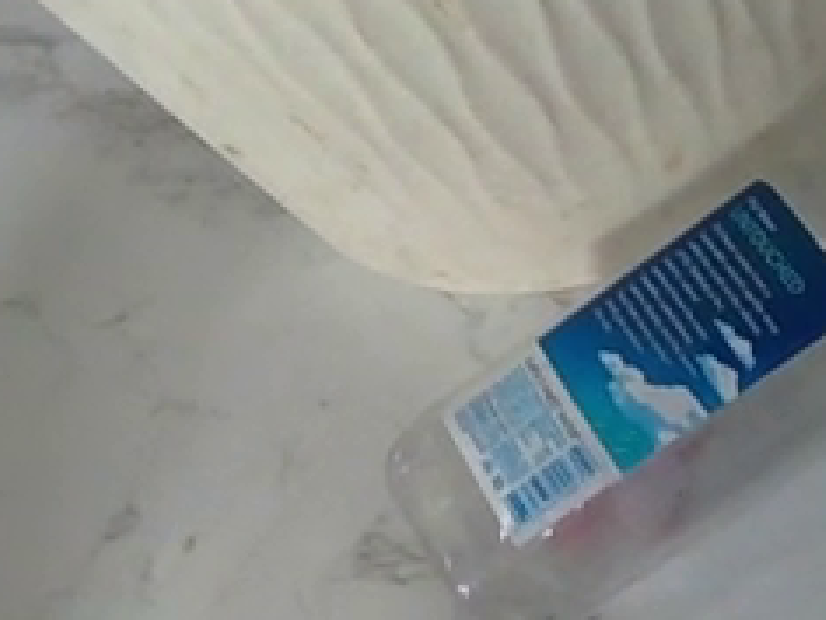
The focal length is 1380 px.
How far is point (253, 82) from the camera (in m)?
0.290
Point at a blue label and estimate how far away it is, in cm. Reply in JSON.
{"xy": [743, 292], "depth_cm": 29.5}
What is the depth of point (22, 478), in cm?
43.3
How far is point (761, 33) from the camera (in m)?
0.302
